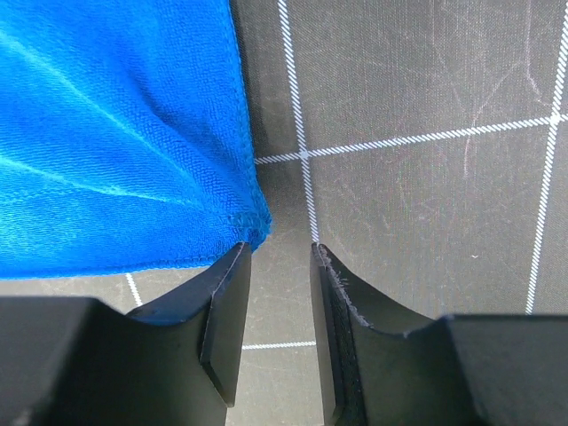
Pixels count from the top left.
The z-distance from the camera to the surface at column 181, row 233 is 0.167 meters.
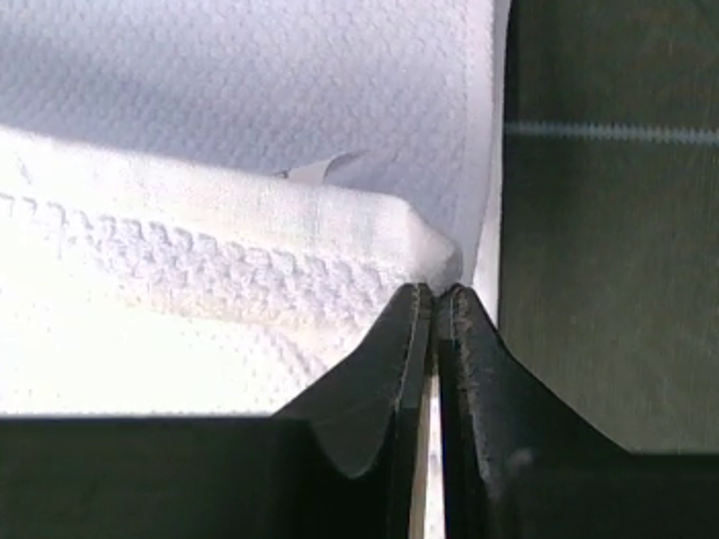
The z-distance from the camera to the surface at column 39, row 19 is 0.235 meters.
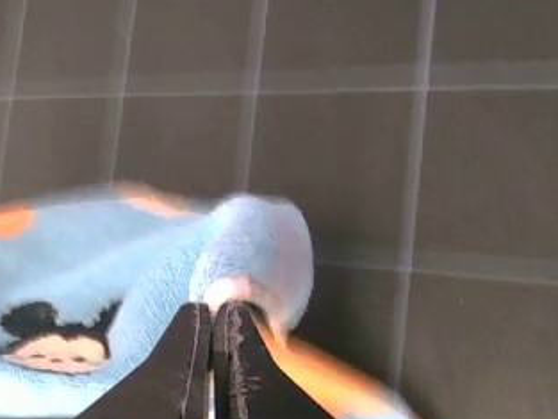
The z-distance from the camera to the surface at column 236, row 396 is 0.092 meters.
